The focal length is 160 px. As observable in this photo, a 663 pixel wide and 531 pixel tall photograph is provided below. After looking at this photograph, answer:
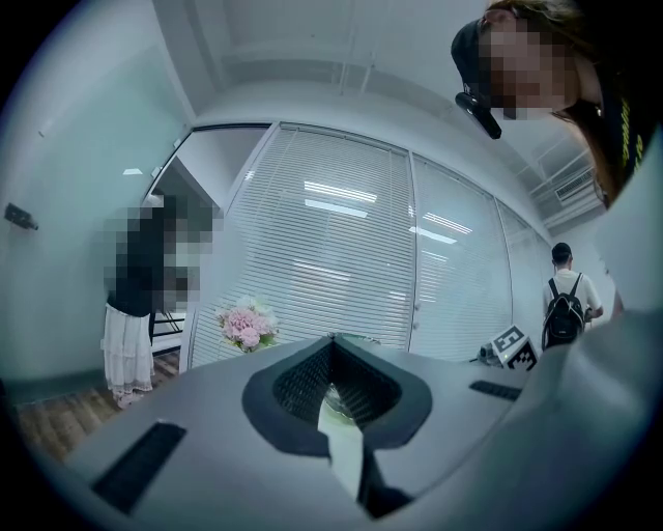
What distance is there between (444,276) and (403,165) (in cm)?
87.6

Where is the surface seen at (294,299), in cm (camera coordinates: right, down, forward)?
(-17.5, 16.6, 69.5)

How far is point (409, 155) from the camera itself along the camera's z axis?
1046mm

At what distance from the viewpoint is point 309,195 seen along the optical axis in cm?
84.6

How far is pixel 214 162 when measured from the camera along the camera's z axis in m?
0.94

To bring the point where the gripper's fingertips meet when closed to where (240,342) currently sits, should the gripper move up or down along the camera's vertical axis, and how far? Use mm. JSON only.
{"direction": "down", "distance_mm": 143}

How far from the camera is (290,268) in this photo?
2.395 feet

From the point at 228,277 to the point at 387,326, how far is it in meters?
0.81

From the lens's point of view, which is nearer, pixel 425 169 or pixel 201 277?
pixel 201 277

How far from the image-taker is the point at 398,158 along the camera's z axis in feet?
3.47

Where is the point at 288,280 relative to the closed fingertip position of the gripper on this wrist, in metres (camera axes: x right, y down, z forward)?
(-0.216, 0.029, 0.603)

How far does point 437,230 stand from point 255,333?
1.11 metres

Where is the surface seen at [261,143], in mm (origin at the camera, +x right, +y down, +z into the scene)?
(-490, -821, 866)

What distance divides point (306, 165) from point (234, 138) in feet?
2.51

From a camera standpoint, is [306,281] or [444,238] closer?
[306,281]

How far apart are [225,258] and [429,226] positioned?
119.7 centimetres

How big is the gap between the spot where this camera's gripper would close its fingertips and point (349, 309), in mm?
631

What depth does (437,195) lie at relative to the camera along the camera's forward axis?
1.00 meters

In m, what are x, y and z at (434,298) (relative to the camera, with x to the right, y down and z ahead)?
(0.572, 0.198, 0.780)

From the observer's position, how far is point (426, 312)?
2.463 ft

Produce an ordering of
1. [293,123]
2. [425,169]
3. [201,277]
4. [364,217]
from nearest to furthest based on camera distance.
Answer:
[201,277], [364,217], [293,123], [425,169]

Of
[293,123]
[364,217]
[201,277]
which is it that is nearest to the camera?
[201,277]

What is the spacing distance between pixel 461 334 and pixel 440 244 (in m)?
0.58

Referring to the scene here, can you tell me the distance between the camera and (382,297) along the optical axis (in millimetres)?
751

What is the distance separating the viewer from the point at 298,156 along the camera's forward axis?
36.10 inches

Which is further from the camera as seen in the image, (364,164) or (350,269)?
(364,164)

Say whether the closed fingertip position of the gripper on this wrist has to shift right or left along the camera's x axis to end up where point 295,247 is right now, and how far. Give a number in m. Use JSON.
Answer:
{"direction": "left", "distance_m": 0.192}
